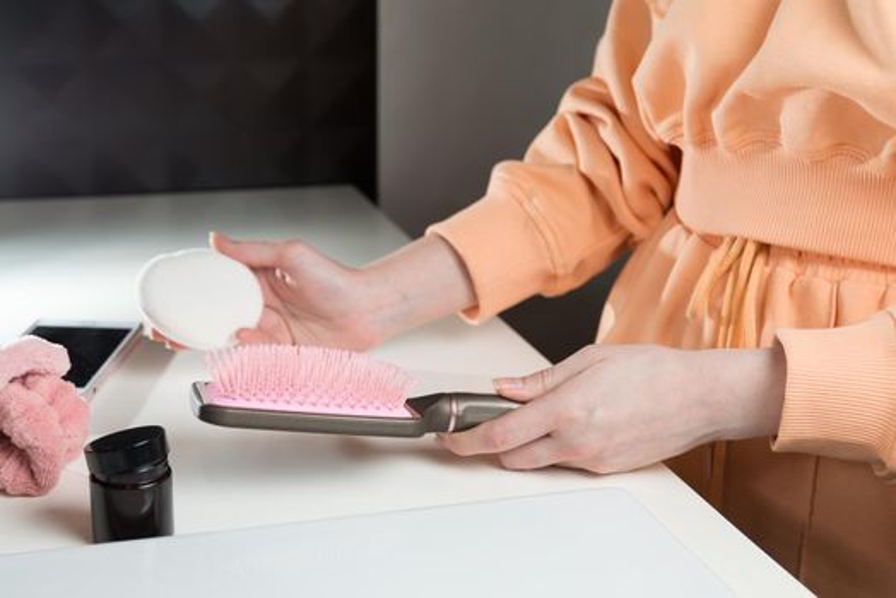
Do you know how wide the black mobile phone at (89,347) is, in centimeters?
Approx. 7.2 centimeters.
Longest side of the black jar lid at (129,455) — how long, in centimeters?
Approx. 4.5 centimeters.
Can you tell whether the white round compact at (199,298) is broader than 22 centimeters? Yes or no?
No.
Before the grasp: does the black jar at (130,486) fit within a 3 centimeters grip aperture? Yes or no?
No.
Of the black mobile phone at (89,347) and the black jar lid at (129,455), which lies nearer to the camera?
The black jar lid.
